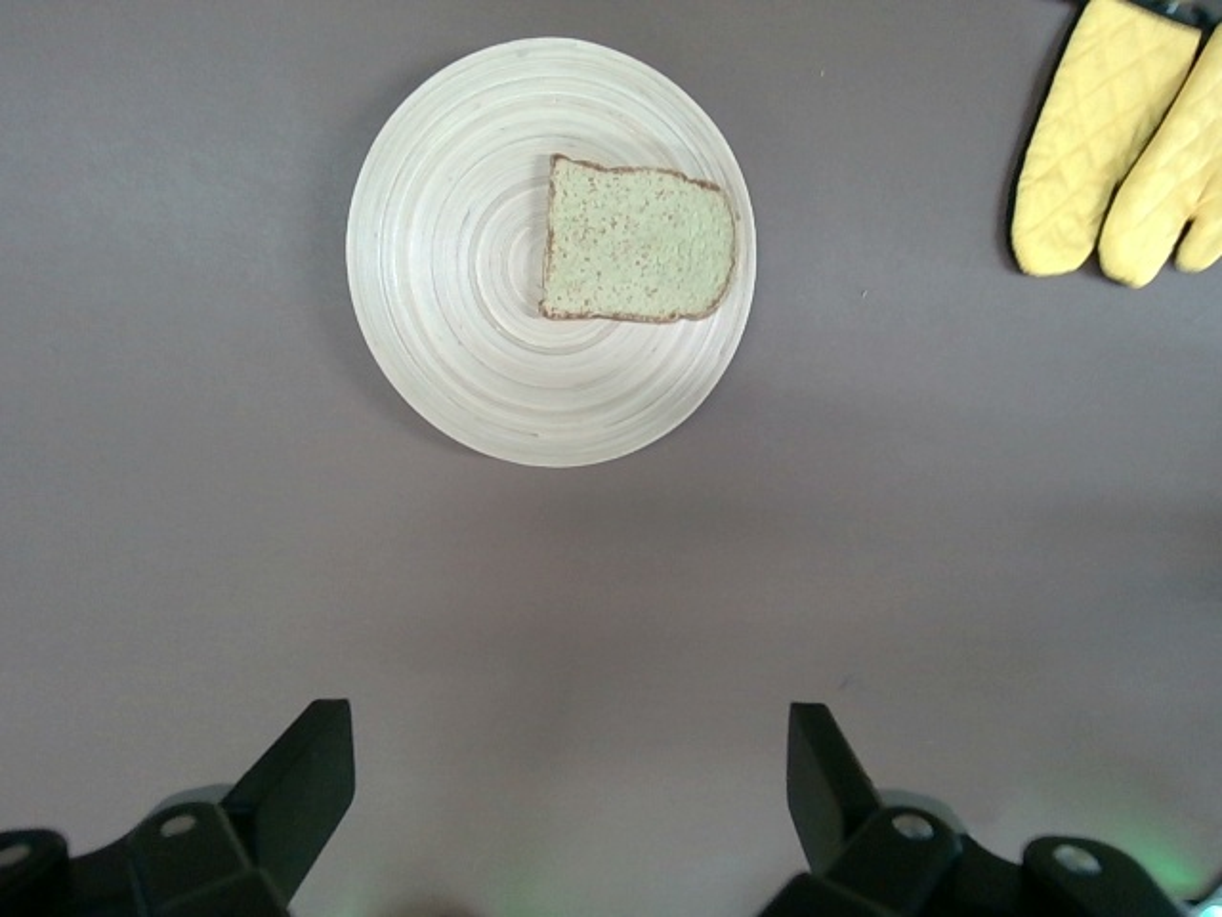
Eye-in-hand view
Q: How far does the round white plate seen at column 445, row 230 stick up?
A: It stands 0.039 m high.
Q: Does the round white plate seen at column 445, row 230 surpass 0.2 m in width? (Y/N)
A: Y
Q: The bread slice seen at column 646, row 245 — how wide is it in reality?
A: 0.139 m or so.
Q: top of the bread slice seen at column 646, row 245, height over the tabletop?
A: It reaches 0.050 m.
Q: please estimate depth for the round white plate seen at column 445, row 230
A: Around 0.536 m.
